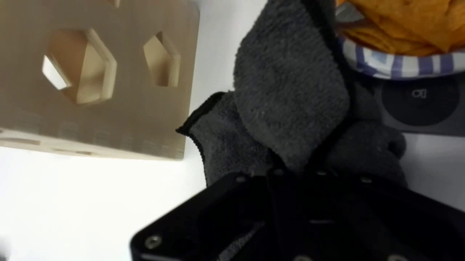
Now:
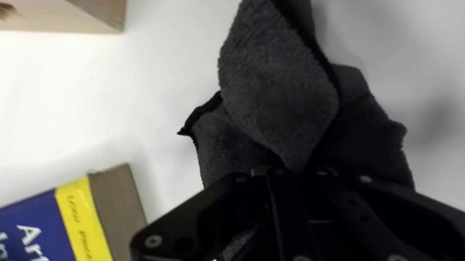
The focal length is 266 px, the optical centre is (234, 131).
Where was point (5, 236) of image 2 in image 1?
out of view
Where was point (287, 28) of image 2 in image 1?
moved
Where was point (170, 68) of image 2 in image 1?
hidden
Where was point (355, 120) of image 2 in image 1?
moved
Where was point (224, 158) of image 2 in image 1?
moved
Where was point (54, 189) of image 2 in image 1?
out of view
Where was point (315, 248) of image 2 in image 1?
on the gripper
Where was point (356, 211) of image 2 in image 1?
on the gripper
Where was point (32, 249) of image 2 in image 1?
out of view
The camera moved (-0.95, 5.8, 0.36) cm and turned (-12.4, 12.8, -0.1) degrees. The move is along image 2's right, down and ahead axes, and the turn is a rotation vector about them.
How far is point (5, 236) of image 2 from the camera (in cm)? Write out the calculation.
Match in image 1: out of view, so can't triangulate
Estimated depth ≈ 17.1 cm
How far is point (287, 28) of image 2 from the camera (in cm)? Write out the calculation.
Match in image 1: it moved, so can't triangulate
Estimated depth ≈ 12.9 cm
